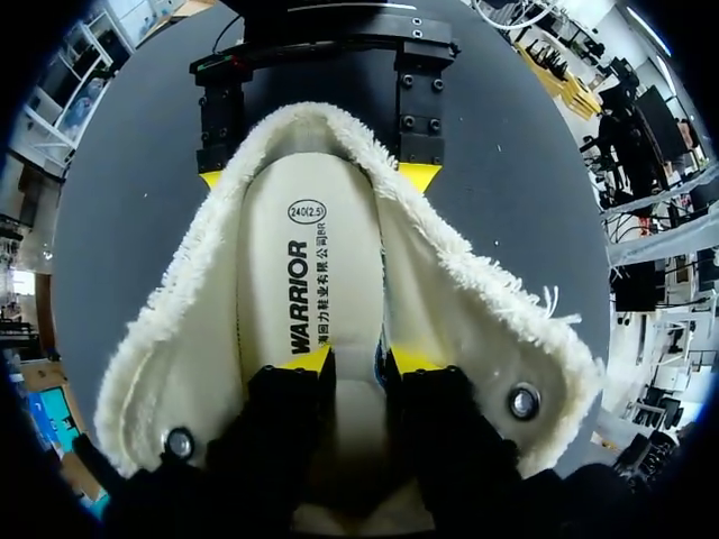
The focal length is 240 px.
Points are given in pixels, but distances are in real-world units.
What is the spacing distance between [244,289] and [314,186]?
55 mm

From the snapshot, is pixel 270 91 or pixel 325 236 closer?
pixel 325 236

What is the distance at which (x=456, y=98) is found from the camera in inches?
5.68

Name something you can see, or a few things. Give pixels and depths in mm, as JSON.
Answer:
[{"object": "insole", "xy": [305, 258], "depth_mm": 104}]

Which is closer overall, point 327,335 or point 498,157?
point 327,335

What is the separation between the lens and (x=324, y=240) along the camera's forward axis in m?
0.104

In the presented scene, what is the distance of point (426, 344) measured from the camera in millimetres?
88

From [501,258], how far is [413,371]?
0.096 m

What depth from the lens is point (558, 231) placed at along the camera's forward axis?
0.139 meters

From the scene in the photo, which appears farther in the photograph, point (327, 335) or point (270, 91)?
point (270, 91)

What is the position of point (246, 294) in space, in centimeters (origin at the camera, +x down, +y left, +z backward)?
(1.4, 5.1, -9.5)

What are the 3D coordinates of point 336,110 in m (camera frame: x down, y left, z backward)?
(-0.065, 0.011, -0.086)

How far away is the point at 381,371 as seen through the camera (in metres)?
0.102

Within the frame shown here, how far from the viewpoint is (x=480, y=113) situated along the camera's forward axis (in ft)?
0.474

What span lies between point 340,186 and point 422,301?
6.1 centimetres

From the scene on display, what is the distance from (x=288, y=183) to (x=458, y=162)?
0.108 m

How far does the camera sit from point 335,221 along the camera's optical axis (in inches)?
4.06

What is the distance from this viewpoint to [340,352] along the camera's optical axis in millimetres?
103
